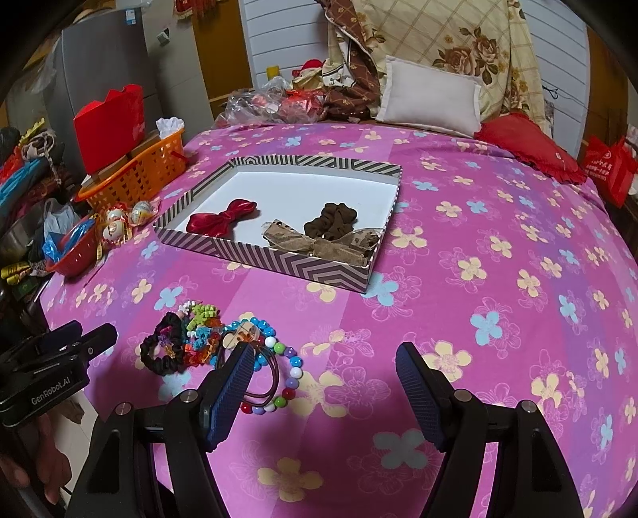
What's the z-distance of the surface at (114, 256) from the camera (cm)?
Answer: 33.7 cm from the camera.
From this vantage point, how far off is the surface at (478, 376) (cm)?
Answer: That's 16.6 cm.
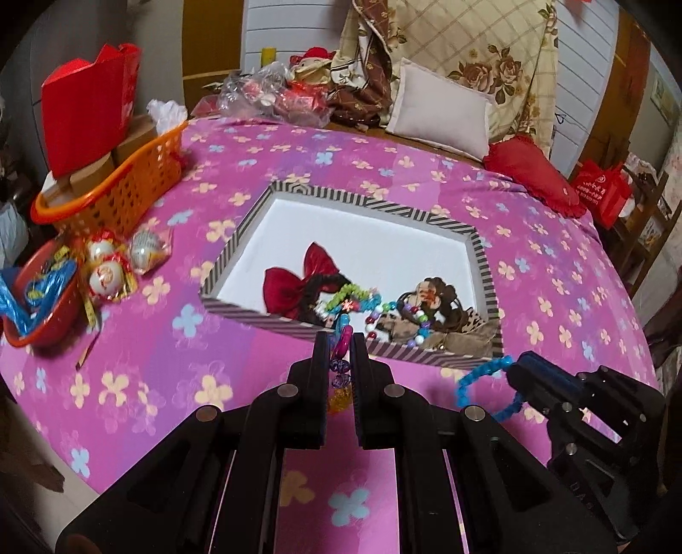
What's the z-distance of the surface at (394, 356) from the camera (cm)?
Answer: 25.2 cm from the camera.
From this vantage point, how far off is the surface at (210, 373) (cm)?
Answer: That's 22.4 cm.
